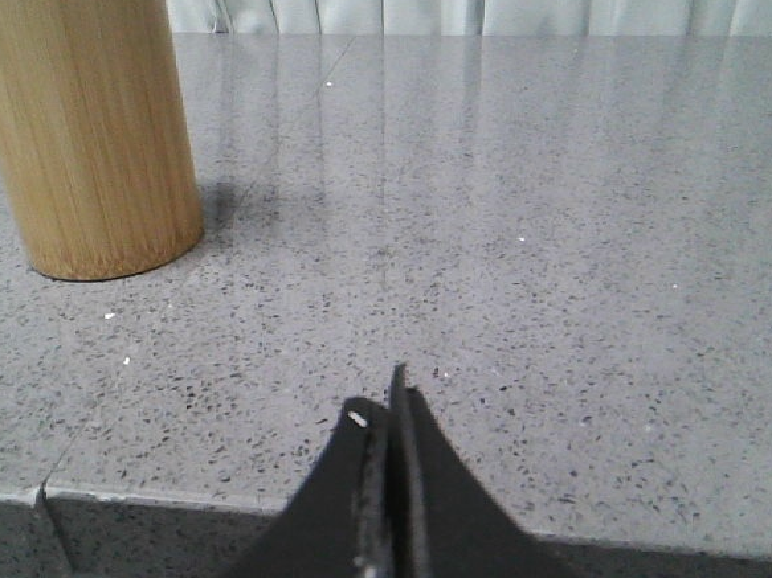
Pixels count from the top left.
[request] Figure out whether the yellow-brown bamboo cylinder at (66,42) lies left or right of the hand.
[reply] left
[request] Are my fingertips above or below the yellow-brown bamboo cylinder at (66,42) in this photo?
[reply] below
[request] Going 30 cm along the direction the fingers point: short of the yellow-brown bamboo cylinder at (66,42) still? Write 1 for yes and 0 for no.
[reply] 0
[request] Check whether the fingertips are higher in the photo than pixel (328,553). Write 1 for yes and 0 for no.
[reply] 1
